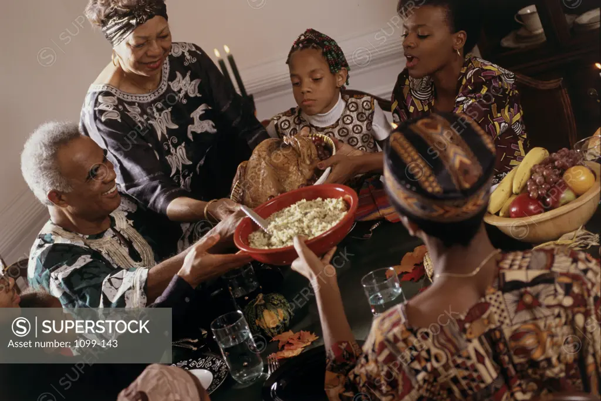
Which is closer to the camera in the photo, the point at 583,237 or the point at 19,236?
the point at 583,237

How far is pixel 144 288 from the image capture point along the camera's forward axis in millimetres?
2109

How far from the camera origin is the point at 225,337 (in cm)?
164

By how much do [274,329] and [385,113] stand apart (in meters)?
1.69

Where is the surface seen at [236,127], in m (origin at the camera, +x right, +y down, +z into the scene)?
(-0.30, -0.35, 2.73)

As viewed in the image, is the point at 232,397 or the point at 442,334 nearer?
the point at 442,334

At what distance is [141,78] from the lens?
2533 mm

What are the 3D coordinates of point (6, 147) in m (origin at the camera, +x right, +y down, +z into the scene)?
(-1.49, -0.27, 2.93)

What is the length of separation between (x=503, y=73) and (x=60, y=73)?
2.16 m

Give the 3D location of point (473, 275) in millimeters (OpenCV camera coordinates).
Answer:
(335, 146, 1121)

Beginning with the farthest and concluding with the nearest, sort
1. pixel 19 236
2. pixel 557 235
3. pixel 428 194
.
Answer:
pixel 19 236 > pixel 557 235 > pixel 428 194

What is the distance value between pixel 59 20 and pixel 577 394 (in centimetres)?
295

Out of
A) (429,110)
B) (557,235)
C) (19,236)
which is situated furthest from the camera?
(19,236)

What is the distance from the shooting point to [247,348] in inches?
64.7

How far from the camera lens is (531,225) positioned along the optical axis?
1.55 meters

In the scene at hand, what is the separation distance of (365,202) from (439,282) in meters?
1.11

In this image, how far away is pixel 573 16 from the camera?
281 cm

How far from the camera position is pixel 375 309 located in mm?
1648

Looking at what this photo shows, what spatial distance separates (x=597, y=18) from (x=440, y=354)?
2.25 m

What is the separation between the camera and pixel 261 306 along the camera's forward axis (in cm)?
182

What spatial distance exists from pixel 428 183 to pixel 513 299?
0.28 m

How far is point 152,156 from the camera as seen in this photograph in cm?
250

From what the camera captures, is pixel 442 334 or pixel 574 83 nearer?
pixel 442 334
